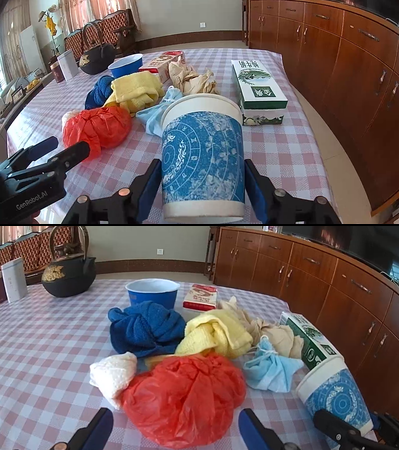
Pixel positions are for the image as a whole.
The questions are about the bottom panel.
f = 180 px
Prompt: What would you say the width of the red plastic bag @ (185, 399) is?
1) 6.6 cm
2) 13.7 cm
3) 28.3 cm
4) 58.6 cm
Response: 1) 6.6 cm

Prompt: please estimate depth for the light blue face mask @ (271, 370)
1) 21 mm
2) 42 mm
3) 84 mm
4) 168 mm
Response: 4) 168 mm

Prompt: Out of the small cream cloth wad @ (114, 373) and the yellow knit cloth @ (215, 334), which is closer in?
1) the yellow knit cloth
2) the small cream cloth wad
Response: 2) the small cream cloth wad

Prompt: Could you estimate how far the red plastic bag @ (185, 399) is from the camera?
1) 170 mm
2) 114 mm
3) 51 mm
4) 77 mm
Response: 2) 114 mm

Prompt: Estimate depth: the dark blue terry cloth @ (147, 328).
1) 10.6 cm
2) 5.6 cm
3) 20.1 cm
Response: 3) 20.1 cm

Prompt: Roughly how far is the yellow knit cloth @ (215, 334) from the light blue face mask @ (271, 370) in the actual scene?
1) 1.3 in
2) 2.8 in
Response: 2) 2.8 in

